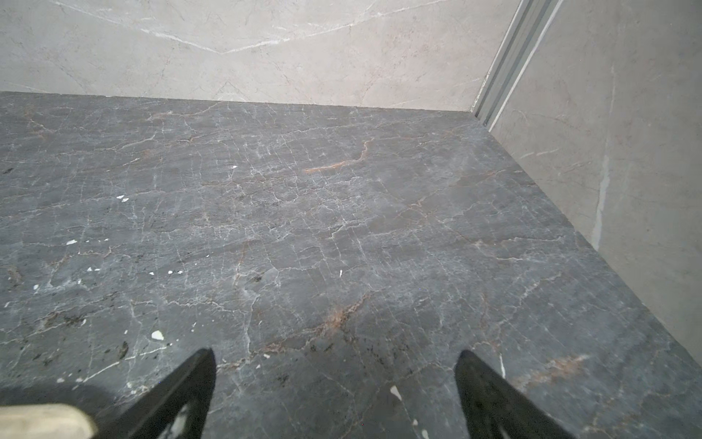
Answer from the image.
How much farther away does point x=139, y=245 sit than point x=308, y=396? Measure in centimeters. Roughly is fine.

6

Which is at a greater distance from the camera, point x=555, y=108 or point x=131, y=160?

point x=555, y=108

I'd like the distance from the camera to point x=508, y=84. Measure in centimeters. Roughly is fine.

41

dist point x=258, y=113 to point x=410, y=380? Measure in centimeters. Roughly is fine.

36

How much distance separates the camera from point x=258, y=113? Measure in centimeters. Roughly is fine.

37

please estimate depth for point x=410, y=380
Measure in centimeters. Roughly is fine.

16

